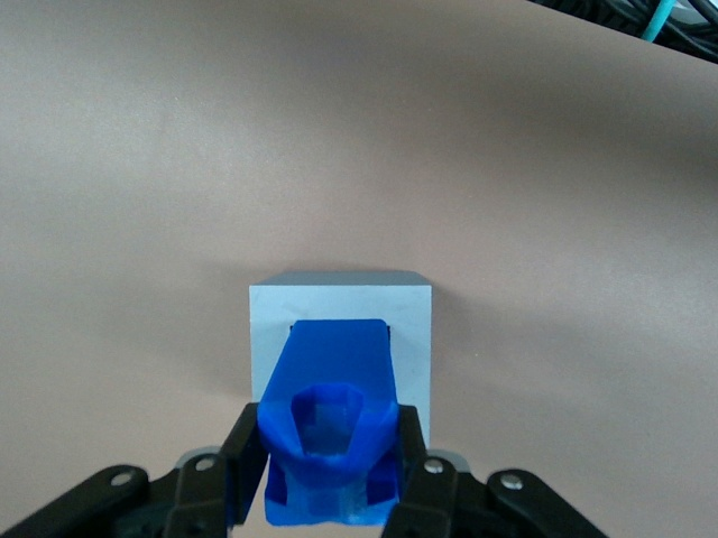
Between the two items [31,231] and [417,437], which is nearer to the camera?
[417,437]

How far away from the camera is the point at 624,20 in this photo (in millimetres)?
287

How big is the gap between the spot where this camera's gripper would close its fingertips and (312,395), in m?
0.014

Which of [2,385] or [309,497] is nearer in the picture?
[309,497]

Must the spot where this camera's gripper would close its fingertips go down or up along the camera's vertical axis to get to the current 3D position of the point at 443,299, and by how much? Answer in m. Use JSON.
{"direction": "up", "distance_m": 0.033}

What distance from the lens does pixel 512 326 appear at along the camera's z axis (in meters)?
0.291

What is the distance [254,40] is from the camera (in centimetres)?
28.0

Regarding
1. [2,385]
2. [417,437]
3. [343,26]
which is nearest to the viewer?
[417,437]

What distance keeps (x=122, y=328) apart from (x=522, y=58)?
1.058 ft

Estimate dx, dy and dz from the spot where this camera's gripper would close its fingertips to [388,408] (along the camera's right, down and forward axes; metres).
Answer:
(0.018, -0.009, -0.018)

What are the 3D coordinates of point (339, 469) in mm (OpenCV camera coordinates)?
(-7, 60, 130)

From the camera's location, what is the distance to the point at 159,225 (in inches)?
11.40

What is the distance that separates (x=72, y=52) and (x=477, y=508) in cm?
34.7

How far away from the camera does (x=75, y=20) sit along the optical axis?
28.1cm

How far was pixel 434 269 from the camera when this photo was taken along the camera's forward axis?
0.289 metres

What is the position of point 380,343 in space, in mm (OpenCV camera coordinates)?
(7, 32, 186)

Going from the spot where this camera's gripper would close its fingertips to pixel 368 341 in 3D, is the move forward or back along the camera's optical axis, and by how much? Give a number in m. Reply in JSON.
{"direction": "forward", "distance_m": 0.034}

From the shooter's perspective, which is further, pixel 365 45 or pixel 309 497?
pixel 365 45

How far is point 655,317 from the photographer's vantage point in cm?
28.9

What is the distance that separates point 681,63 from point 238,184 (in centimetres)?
29.9

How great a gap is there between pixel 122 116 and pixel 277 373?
229 millimetres

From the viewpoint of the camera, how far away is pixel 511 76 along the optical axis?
11.00 inches

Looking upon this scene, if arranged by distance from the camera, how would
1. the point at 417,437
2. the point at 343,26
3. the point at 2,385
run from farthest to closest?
the point at 2,385 → the point at 343,26 → the point at 417,437

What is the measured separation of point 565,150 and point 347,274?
16.5cm

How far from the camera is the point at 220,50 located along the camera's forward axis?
281mm

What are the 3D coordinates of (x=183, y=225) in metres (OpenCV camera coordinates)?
(-0.121, -0.029, 0.289)

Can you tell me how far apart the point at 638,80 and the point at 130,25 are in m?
0.334
